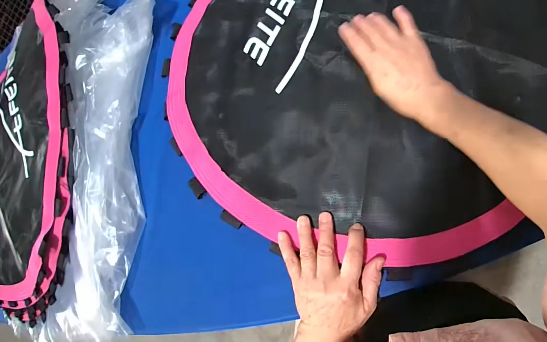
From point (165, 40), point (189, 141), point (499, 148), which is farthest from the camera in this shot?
point (165, 40)

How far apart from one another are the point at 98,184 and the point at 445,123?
514mm

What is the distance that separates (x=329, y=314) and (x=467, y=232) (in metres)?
0.202

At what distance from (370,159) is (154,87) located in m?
0.393

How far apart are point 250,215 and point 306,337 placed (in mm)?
173

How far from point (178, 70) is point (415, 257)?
47.7cm

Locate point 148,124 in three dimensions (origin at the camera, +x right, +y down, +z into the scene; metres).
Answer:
(-0.225, -0.076, 0.535)

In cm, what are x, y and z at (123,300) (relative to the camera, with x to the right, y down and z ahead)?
(-27.3, 21.4, 48.3)

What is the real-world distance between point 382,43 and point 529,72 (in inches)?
9.16

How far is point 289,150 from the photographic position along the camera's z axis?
440 millimetres

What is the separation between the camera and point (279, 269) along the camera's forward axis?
0.414 meters

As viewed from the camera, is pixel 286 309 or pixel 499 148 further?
pixel 286 309

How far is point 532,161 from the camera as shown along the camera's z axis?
23.9cm

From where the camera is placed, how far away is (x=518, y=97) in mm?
345

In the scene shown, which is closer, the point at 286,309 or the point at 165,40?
the point at 286,309

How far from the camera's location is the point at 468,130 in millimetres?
302

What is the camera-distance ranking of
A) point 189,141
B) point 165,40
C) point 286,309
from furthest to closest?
point 165,40
point 189,141
point 286,309

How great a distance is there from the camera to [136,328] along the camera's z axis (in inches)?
18.84

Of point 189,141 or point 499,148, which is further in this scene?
point 189,141

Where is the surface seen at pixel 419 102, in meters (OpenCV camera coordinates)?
(0.169, -0.081, 0.346)

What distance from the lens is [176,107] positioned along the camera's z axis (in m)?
0.514

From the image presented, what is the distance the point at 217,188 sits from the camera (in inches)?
17.90

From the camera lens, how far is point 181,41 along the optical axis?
553 mm
